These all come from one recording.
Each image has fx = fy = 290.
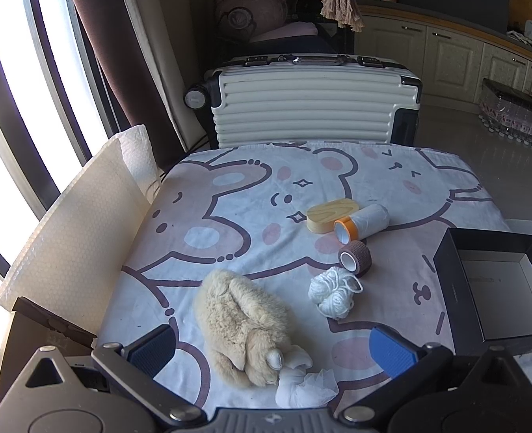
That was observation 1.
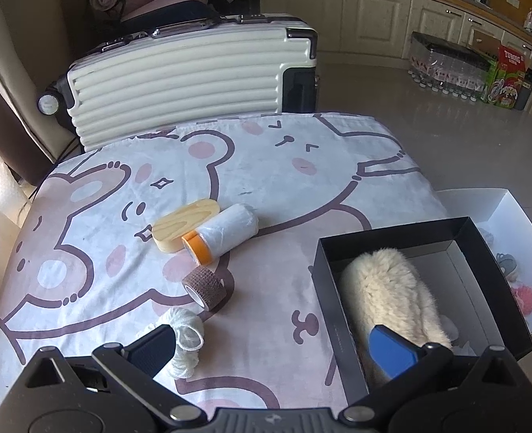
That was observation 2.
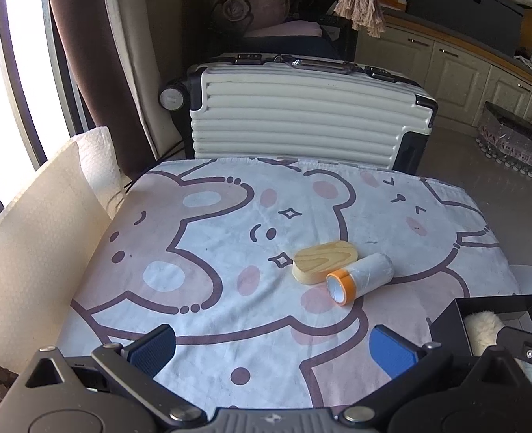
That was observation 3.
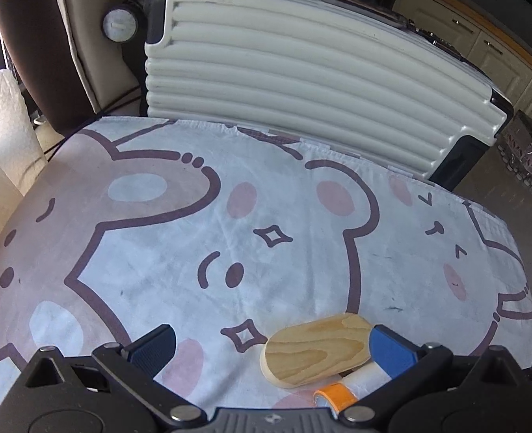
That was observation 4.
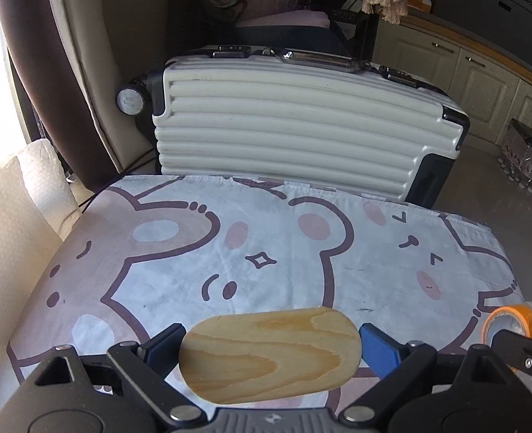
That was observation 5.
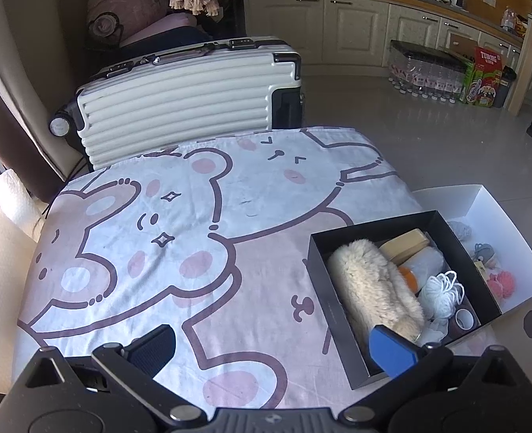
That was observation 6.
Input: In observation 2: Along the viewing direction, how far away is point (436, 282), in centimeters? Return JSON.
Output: {"answer_cm": 31.1}
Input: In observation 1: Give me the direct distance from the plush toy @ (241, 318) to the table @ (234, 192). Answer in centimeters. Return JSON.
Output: {"answer_cm": 32.2}
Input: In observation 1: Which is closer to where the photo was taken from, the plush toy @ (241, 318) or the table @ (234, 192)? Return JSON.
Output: {"answer": "plush toy"}
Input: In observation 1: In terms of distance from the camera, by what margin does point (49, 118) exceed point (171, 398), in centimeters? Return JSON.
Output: {"answer_cm": 36.7}
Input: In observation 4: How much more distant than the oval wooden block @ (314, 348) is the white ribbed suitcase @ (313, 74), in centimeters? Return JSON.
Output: {"answer_cm": 11.2}
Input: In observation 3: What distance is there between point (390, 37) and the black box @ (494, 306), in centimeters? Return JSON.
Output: {"answer_cm": 124.4}
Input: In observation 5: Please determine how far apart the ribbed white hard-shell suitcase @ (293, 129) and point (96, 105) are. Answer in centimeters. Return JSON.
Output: {"answer_cm": 30.3}
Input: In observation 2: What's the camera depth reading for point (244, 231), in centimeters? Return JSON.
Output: {"answer_cm": 33.5}
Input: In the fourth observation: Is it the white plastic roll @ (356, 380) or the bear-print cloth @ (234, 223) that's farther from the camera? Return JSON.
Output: {"answer": "bear-print cloth"}
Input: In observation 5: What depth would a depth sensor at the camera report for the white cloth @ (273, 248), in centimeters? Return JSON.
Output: {"answer_cm": 37.2}
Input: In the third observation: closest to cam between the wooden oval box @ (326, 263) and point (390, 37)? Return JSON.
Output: {"answer": "wooden oval box @ (326, 263)"}
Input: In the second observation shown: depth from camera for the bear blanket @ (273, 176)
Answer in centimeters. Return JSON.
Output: {"answer_cm": 43.9}
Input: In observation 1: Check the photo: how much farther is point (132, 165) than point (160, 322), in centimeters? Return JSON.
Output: {"answer_cm": 21.3}
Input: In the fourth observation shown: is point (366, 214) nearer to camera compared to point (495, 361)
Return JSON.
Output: {"answer": false}
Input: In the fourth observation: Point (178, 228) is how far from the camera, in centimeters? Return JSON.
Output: {"answer_cm": 27.0}
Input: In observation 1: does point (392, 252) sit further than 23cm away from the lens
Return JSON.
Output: {"answer": true}
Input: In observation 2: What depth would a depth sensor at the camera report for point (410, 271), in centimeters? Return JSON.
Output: {"answer_cm": 24.8}
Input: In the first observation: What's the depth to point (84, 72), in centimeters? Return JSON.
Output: {"answer_cm": 52.1}
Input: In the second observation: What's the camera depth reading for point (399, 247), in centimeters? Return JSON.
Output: {"answer_cm": 30.8}
